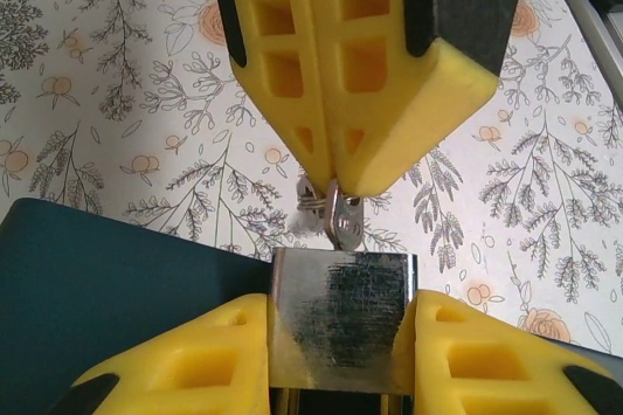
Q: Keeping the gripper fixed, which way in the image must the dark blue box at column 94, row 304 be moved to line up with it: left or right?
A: right
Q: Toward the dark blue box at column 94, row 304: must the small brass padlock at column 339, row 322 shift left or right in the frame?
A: left
